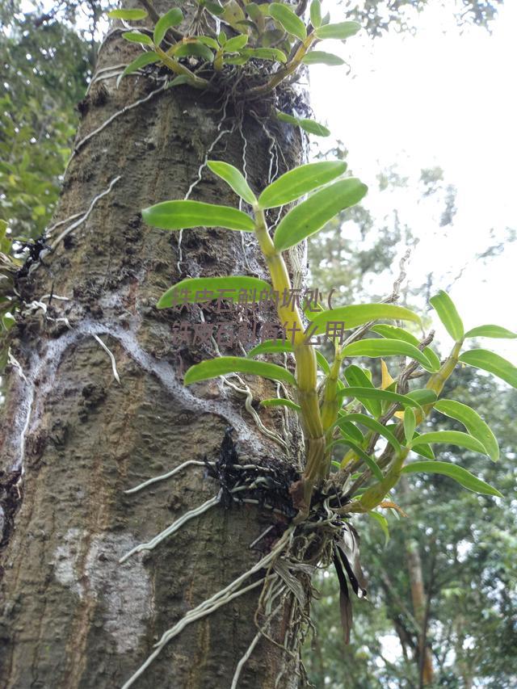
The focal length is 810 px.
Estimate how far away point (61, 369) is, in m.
0.67
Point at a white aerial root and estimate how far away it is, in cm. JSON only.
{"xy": [217, 601], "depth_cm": 57.1}
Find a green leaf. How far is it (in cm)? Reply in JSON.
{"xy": [209, 287], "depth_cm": 52.9}
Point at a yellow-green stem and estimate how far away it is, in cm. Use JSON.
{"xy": [299, 351], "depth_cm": 53.9}
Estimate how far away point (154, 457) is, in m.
0.62
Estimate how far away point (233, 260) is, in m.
0.76
